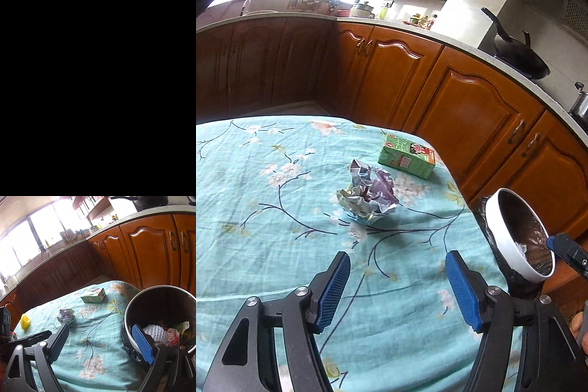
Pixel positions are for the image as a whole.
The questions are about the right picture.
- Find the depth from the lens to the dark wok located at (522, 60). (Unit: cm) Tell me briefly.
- About 49.3cm.
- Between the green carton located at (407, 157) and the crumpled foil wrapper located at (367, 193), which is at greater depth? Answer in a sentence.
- The green carton is deeper.
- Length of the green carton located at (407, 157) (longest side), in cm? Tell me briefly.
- Roughly 8.4cm.
